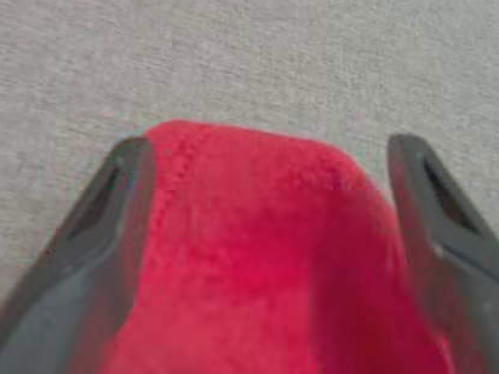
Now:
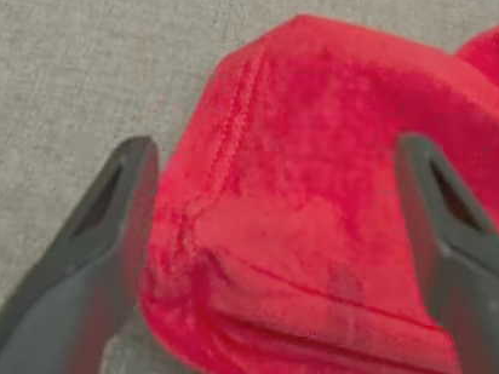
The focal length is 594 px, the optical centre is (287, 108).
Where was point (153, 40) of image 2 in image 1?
out of view
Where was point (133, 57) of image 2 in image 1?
out of view
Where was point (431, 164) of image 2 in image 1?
on the gripper
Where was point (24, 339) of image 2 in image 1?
on the gripper
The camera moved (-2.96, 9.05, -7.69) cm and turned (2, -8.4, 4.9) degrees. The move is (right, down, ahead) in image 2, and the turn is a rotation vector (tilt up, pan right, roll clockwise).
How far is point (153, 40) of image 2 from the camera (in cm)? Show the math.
Match in image 1: out of view, so can't triangulate
Depth: about 19.8 cm
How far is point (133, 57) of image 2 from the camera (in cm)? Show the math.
Match in image 1: out of view, so can't triangulate
Depth: about 19.3 cm
